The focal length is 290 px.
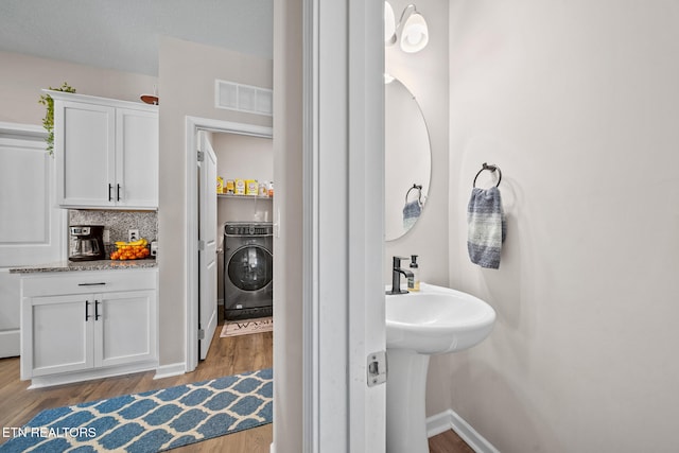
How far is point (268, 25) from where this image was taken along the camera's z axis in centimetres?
240

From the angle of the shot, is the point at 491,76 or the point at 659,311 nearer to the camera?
the point at 659,311

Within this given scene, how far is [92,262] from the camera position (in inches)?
93.4

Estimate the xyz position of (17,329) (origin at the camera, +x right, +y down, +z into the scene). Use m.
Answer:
(-2.85, 0.91, 2.57)

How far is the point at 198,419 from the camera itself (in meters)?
1.73

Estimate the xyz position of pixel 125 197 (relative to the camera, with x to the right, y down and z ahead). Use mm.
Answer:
(-1780, -239, 2422)

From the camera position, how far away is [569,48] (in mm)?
1101

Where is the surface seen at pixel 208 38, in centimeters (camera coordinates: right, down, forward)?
(-115, -165, 256)

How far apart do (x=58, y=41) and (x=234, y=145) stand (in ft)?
6.30

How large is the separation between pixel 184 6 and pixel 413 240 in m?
2.42

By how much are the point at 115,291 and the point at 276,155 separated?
2016 mm

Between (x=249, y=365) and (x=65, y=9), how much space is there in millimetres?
3115

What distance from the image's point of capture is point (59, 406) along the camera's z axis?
1.86 m

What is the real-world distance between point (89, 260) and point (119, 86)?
5.86ft

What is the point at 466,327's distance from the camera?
0.93 meters

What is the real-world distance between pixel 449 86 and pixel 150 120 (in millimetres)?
2384

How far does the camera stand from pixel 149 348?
7.54 ft

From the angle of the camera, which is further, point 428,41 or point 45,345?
point 45,345

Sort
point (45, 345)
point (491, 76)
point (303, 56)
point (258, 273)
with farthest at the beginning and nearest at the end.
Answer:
point (258, 273)
point (45, 345)
point (491, 76)
point (303, 56)

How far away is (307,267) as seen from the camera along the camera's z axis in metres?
0.54

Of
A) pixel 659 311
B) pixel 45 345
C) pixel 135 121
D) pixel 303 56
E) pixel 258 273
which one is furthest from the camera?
pixel 258 273

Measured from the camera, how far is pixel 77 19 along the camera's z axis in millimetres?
2309

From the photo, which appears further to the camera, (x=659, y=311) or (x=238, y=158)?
(x=238, y=158)
